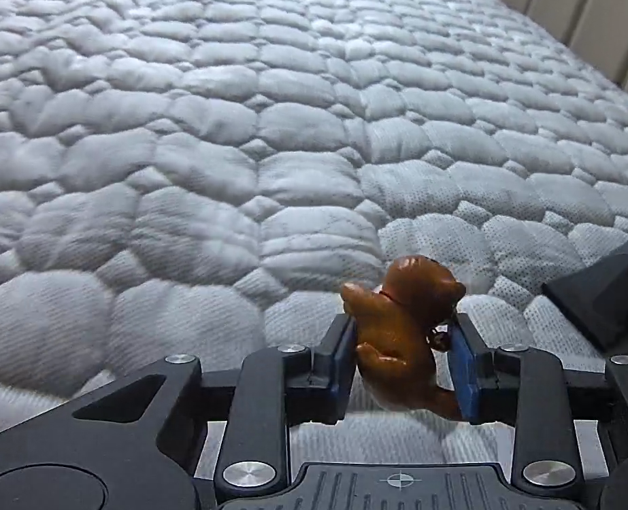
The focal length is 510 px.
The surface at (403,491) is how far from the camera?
Roughly 61 millimeters.
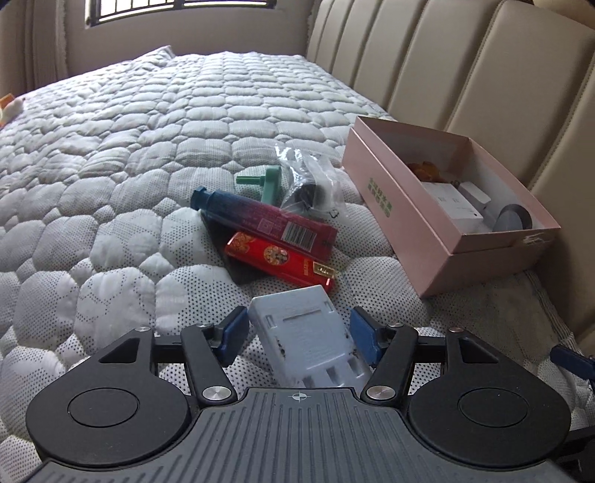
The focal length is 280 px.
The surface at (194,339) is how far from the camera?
Roughly 86 millimeters.
